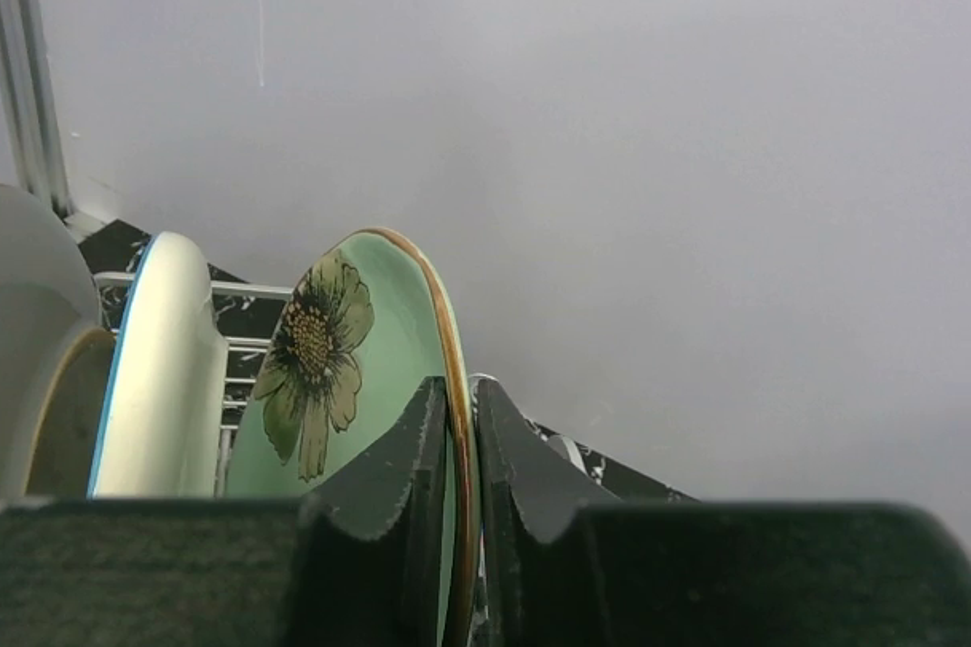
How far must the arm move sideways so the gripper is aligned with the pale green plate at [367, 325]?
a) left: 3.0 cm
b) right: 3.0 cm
a)
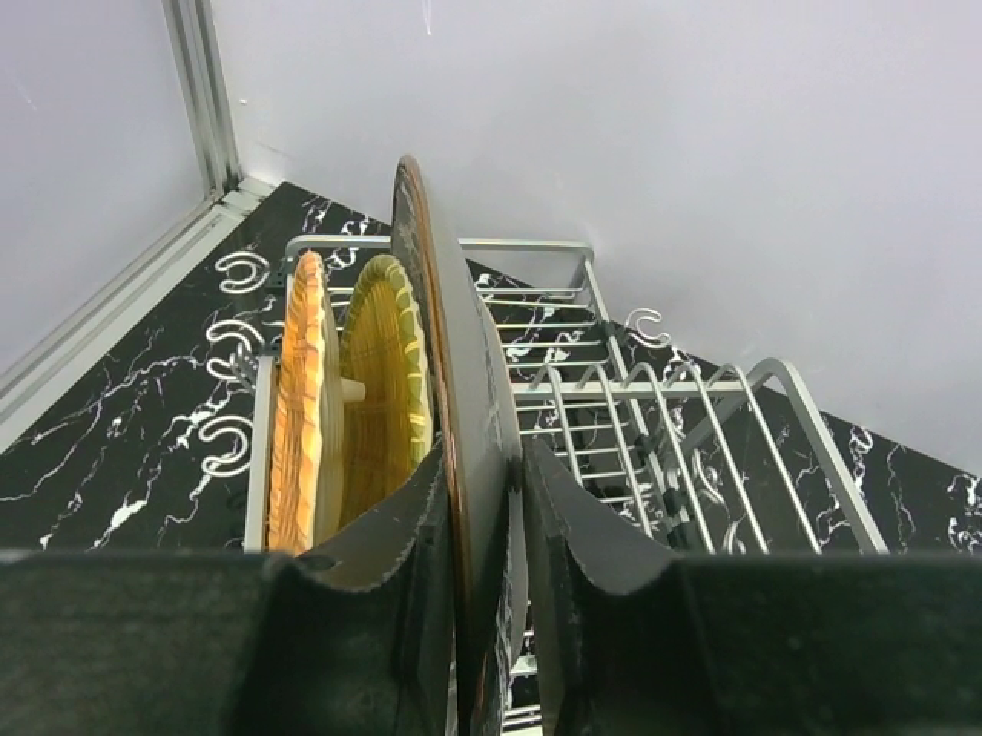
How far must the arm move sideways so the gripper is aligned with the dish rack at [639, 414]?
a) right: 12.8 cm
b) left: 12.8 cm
a)
